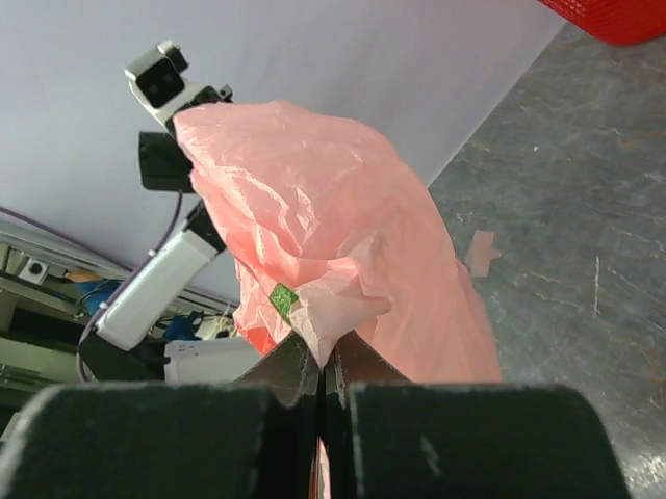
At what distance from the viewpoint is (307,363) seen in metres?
0.088

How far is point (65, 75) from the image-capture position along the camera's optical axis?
634mm

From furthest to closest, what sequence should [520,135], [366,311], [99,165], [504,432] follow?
[99,165], [520,135], [366,311], [504,432]

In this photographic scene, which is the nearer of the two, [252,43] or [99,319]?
[99,319]

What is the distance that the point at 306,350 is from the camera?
0.314 feet

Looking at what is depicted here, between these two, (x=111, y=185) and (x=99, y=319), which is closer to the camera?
(x=99, y=319)

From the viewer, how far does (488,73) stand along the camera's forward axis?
71.2cm

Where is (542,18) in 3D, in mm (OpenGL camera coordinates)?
(348, 383, -662)

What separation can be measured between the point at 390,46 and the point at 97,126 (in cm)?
51.5

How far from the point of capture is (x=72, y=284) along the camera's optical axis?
0.798 meters

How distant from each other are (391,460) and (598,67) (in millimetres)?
656

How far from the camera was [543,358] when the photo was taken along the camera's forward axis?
44.2cm

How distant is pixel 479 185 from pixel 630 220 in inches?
9.76

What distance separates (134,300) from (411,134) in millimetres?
553

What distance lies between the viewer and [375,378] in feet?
0.256

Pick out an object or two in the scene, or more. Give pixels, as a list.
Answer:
- film (333, 260)

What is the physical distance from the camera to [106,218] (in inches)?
31.22

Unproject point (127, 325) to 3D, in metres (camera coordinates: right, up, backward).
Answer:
(-0.262, -0.097, -0.521)
